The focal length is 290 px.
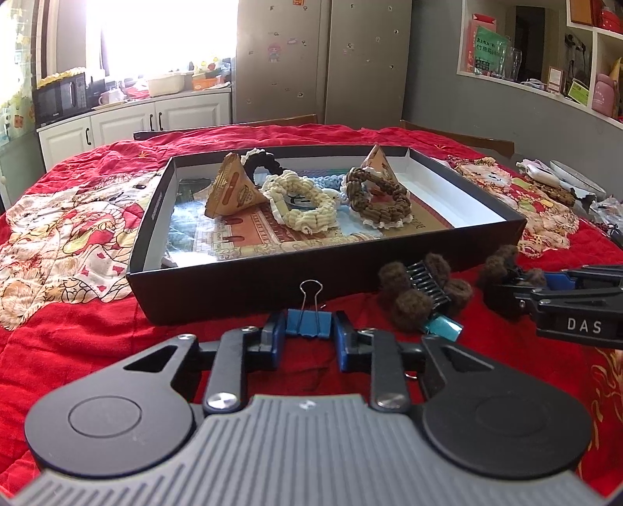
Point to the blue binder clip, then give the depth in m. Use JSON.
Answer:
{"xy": [308, 326], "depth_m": 0.141}

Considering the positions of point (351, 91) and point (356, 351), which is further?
point (351, 91)

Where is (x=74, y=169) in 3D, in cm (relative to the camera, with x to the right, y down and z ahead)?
(-43.3, -14.5, 39.3)

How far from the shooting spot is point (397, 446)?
44mm

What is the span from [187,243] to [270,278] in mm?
98

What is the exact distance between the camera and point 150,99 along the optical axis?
1.35 meters

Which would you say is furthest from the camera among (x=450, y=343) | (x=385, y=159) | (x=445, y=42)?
(x=445, y=42)

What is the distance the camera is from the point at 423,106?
1.36 metres

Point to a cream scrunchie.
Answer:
(302, 204)

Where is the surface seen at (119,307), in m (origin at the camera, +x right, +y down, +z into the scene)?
(-0.128, 0.041, 0.163)

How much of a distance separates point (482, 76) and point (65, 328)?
1475mm

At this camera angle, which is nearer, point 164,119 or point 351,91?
point 351,91

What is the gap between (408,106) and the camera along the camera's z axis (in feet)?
4.85

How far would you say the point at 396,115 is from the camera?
1466 mm

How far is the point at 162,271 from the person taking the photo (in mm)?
137

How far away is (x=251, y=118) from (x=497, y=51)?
121.4cm

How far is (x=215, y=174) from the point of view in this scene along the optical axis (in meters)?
0.32

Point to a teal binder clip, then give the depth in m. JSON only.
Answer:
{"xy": [444, 326], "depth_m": 0.157}

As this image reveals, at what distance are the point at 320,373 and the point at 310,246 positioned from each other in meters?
0.11

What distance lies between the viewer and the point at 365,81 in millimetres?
1314
